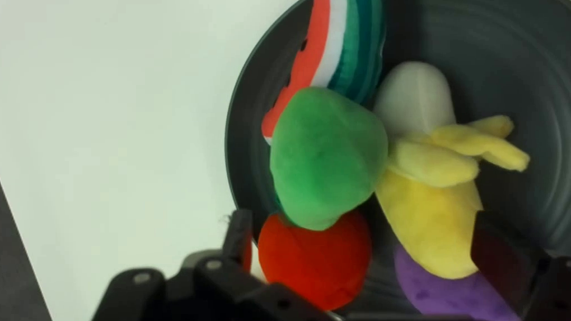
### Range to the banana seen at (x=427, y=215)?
0.215 meters

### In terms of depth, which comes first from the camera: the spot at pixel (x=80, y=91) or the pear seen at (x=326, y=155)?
The pear seen at (x=326, y=155)

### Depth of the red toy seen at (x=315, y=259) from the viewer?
0.267 meters

